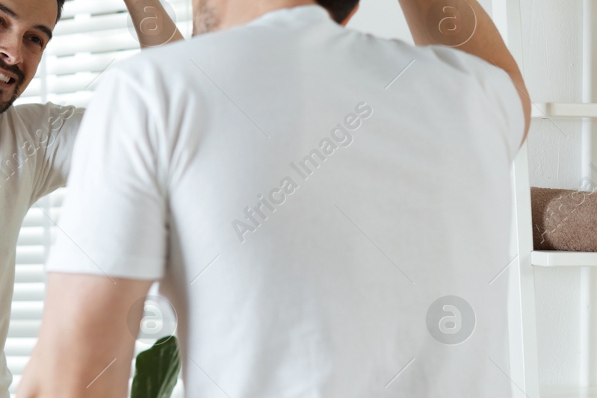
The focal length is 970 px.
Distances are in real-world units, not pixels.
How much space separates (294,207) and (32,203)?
0.40 m

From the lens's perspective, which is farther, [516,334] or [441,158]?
[516,334]

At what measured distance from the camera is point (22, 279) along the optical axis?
94 centimetres

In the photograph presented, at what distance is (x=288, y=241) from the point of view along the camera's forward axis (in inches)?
25.4

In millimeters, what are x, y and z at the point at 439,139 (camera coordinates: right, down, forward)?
(102, -43, 695)

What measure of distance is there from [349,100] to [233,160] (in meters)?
0.09

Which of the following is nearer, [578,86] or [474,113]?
[474,113]

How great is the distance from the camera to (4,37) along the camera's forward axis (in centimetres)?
92

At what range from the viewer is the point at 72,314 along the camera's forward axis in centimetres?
63

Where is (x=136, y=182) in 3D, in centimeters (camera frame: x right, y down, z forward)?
(-10, -1, 62)

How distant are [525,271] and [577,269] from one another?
0.17 m

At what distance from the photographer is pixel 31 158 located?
0.95 m

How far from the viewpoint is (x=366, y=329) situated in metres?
0.66

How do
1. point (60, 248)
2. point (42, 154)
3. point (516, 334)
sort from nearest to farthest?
point (60, 248) → point (42, 154) → point (516, 334)

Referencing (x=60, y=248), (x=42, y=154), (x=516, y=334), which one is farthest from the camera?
(x=516, y=334)

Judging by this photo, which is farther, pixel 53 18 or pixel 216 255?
pixel 53 18

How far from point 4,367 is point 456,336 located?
0.46 meters

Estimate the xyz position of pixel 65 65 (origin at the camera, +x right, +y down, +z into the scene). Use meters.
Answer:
(-0.24, -0.14, 0.98)

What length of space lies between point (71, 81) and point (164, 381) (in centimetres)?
34

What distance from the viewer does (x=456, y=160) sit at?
0.70 m

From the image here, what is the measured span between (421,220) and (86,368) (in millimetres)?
249

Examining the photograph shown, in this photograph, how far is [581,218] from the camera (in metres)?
1.37

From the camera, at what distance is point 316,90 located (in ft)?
2.13
